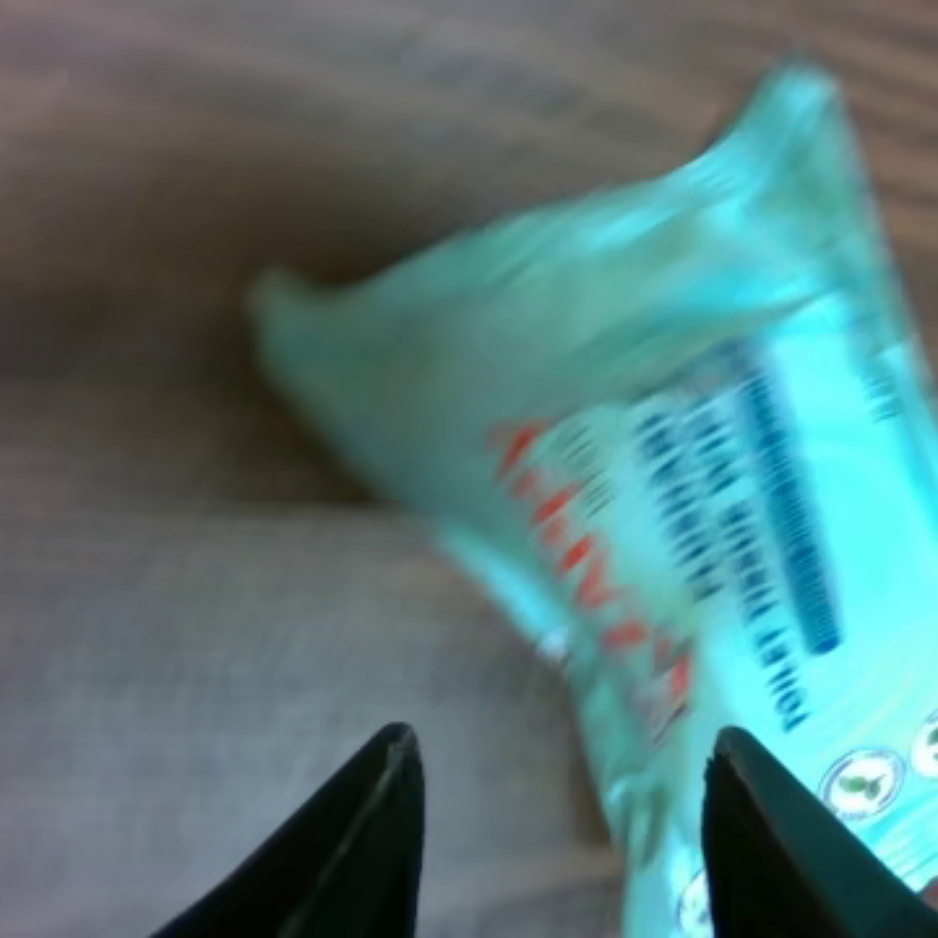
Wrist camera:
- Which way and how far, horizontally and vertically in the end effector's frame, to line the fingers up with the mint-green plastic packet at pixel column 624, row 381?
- Go 0.8 centimeters right and 3.7 centimeters up.
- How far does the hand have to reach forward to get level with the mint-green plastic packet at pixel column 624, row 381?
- Around 2.7 centimeters to go.
